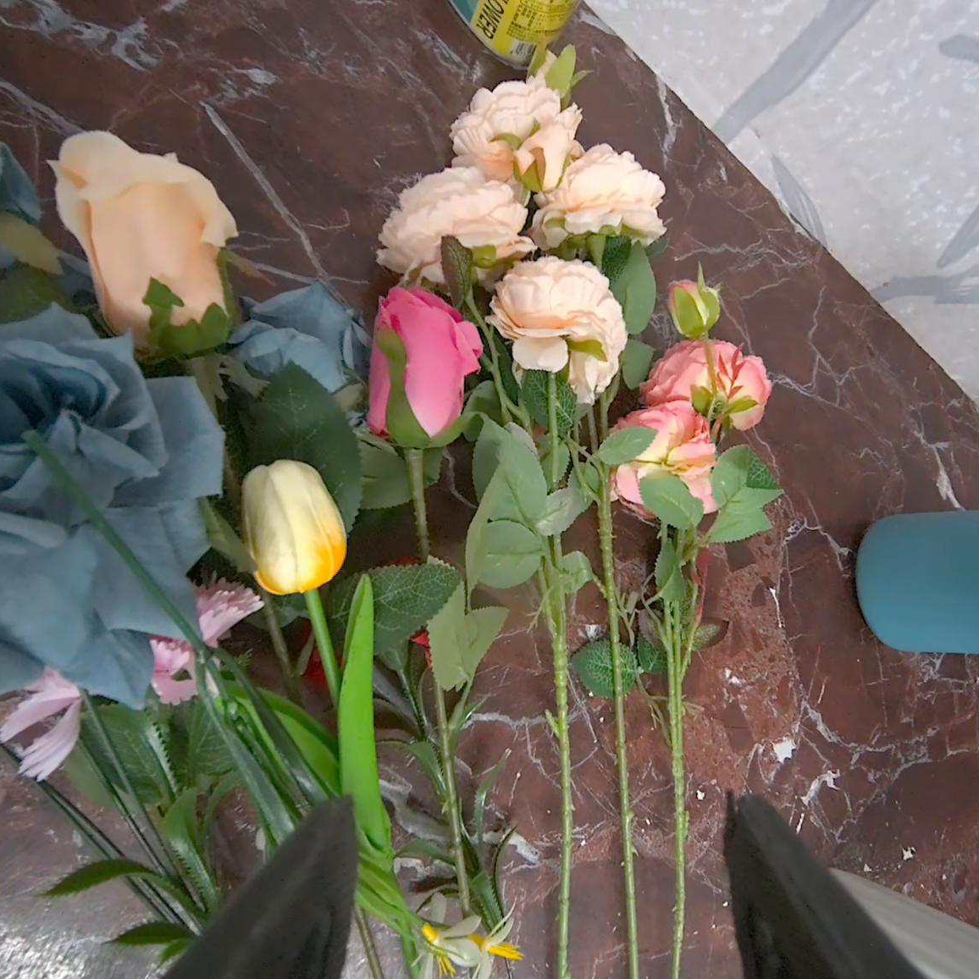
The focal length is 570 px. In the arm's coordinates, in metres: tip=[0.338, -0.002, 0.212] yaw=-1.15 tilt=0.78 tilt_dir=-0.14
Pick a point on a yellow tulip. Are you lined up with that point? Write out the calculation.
Yellow tulip: pixel (294, 534)
Where the gripper would land if lowered vertically: (369, 705)
Gap right in the picture ≈ -0.032 m
Gap up in the picture ≈ 0.057 m
Picture right, in the arm's axes = (cos(yaw), sin(yaw)) = (cos(-1.15), sin(-1.15)) = (0.408, -0.913)
Picture up, in the arm's axes = (-sin(yaw), cos(yaw)) = (0.913, 0.408)
Move = gap right × picture right + gap up × picture up = -0.032 × (0.408, -0.913) + 0.057 × (0.913, 0.408) = (0.039, 0.052) m
Target = tip + move = (0.338, -0.002) + (0.039, 0.052) = (0.377, 0.050) m
Distance to move = √(0.039² + 0.052²) = 0.065 m
Lined up (within 0.02 m)? 0.065 ≥ 0.02, so no
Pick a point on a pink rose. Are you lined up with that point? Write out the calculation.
Pink rose: pixel (435, 344)
Where the gripper would land if lowered vertically: (369, 705)
Gap right in the picture ≈ 0.013 m
Gap up in the picture ≈ 0.129 m
Picture right, in the arm's axes = (cos(yaw), sin(yaw)) = (cos(-1.15), sin(-1.15)) = (0.408, -0.913)
Picture up, in the arm's axes = (-sin(yaw), cos(yaw)) = (0.913, 0.408)
Move = gap right × picture right + gap up × picture up = 0.013 × (0.408, -0.913) + 0.129 × (0.913, 0.408) = (0.123, 0.041) m
Target = tip + move = (0.338, -0.002) + (0.123, 0.041) = (0.461, 0.039) m
Distance to move = √(0.123² + 0.041²) = 0.130 m
Lined up (within 0.02 m)? 0.130 ≥ 0.02, so no
